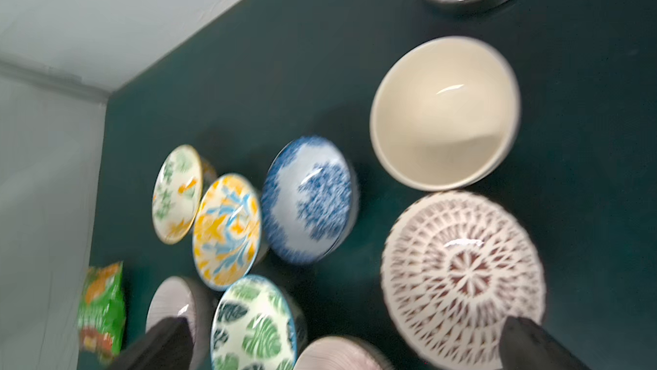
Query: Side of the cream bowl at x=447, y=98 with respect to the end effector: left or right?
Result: right
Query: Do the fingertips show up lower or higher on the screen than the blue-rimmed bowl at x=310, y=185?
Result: lower
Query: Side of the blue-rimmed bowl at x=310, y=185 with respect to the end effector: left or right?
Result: left
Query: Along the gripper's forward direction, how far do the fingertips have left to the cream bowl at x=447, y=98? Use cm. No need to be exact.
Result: 23 cm
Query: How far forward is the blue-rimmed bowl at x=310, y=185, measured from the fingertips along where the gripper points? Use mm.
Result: 238 mm
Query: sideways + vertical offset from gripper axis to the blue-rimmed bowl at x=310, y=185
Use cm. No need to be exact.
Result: left 3 cm, down 10 cm
